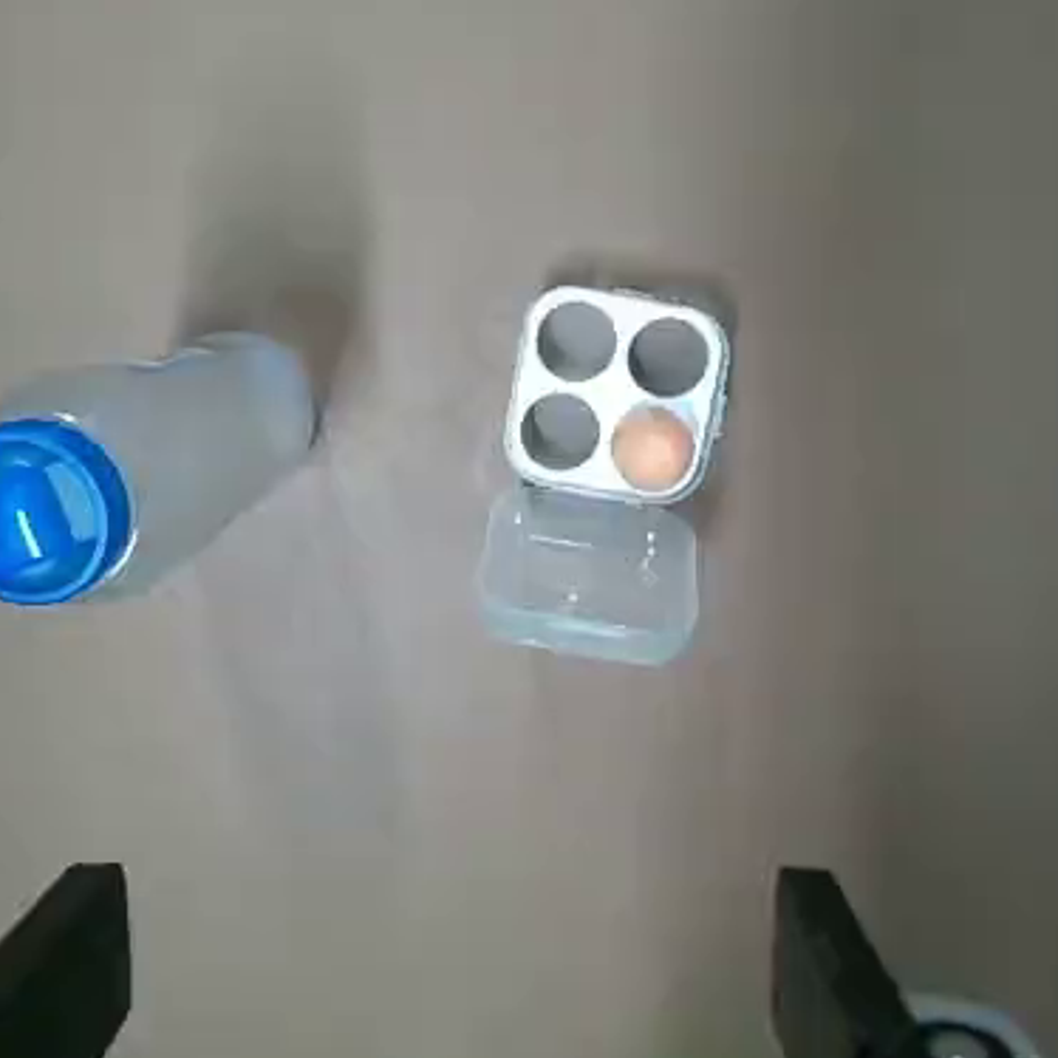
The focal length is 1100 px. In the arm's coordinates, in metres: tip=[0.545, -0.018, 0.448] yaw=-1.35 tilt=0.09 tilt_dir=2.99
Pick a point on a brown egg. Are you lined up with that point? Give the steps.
Brown egg: at (654, 442)
Spot straight below the gripper: (543, 449)
Offset right in the picture ≈ 0.056 m
Offset up in the picture ≈ 0.008 m
Picture right, in the arm's axes = (cos(yaw), sin(yaw)) = (cos(-1.35), sin(-1.35)) = (0.219, -0.976)
Picture up, in the arm's axes = (-sin(yaw), cos(yaw)) = (0.976, 0.219)
Move = offset right × picture right + offset up × picture up = 0.056 × (0.219, -0.976) + 0.008 × (0.976, 0.219) = (0.020, -0.053) m
Goal = tip + move = (0.545, -0.018) + (0.020, -0.053) = (0.565, -0.071) m
Distance to move = √(0.020² + (-0.053)²) = 0.057 m
Lined up (within 0.02 m)? 0.057 ≥ 0.02, so no
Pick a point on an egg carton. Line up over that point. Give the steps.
Egg carton: at (603, 355)
Spot straight below the gripper: (543, 449)
Offset right in the picture ≈ 0.032 m
Offset up in the picture ≈ 0.049 m
Picture right, in the arm's axes = (cos(yaw), sin(yaw)) = (cos(-1.35), sin(-1.35)) = (0.219, -0.976)
Picture up, in the arm's axes = (-sin(yaw), cos(yaw)) = (0.976, 0.219)
Move = offset right × picture right + offset up × picture up = 0.032 × (0.219, -0.976) + 0.049 × (0.976, 0.219) = (0.055, -0.021) m
Goal = tip + move = (0.545, -0.018) + (0.055, -0.021) = (0.600, -0.039) m
Distance to move = √(0.055² + (-0.021)²) = 0.059 m
Lined up before moving (within 0.02 m)? 0.059 ≥ 0.02, so no
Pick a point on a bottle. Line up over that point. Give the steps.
Bottle: at (100, 471)
Spot straight below the gripper: (543, 449)
Offset right in the picture ≈ -0.143 m
Offset up in the picture ≈ 0.024 m
Picture right, in the arm's axes = (cos(yaw), sin(yaw)) = (cos(-1.35), sin(-1.35)) = (0.219, -0.976)
Picture up, in the arm's axes = (-sin(yaw), cos(yaw)) = (0.976, 0.219)
Move = offset right × picture right + offset up × picture up = -0.143 × (0.219, -0.976) + 0.024 × (0.976, 0.219) = (-0.008, 0.145) m
Goal = tip + move = (0.545, -0.018) + (-0.008, 0.145) = (0.537, 0.127) m
Distance to move = √((-0.008)² + 0.145²) = 0.145 m
Lined up before moving (within 0.02 m)? 0.145 ≥ 0.02, so no
